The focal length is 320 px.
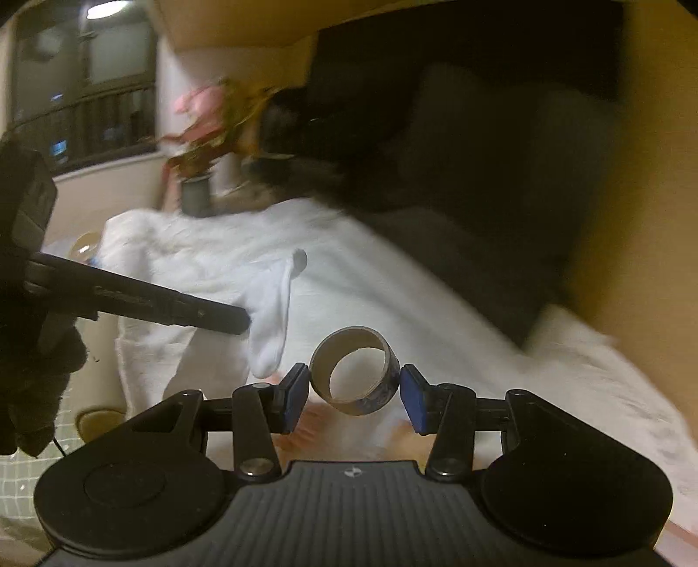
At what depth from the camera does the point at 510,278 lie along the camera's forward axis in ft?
1.079

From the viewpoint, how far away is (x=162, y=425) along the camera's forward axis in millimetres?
69

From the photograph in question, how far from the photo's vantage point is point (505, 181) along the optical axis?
0.316m

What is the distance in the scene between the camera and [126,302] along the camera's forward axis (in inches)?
5.60

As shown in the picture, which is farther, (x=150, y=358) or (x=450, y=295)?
(x=450, y=295)

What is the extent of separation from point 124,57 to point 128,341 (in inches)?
88.91

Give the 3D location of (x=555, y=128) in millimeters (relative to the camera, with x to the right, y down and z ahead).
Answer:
(210, -168, 253)

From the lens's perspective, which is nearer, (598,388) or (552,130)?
(552,130)

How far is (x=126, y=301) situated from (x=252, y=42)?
57.29 inches

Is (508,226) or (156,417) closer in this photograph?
(156,417)

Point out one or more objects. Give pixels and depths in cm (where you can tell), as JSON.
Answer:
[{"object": "sock", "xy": [272, 323]}, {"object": "cardboard tape roll", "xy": [354, 375]}, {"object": "white blanket", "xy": [392, 279], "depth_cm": 50.1}, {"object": "potted plant", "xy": [205, 166], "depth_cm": 69.3}]

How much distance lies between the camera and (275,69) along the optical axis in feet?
4.040

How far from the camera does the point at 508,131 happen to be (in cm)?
30.0

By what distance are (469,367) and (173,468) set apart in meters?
0.390

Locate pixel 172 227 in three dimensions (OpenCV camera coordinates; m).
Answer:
(-0.388, -0.144, 0.634)

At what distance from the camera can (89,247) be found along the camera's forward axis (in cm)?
81.2

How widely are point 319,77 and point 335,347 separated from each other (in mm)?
717

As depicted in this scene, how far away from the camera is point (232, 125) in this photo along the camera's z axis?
2.922ft
